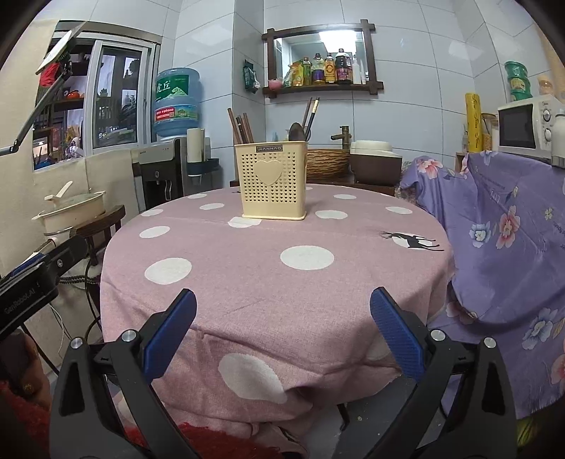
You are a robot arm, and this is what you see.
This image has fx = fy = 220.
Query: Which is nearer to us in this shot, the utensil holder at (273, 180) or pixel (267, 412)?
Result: Pixel (267, 412)
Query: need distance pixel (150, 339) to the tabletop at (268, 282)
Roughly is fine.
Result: Approximately 175 millimetres
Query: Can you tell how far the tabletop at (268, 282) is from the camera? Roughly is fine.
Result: Approximately 235 millimetres
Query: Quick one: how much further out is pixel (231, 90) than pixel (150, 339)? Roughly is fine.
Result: Approximately 913 millimetres
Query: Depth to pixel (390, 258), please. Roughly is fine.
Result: Approximately 270 millimetres
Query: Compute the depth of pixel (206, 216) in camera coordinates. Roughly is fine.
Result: Approximately 481 millimetres
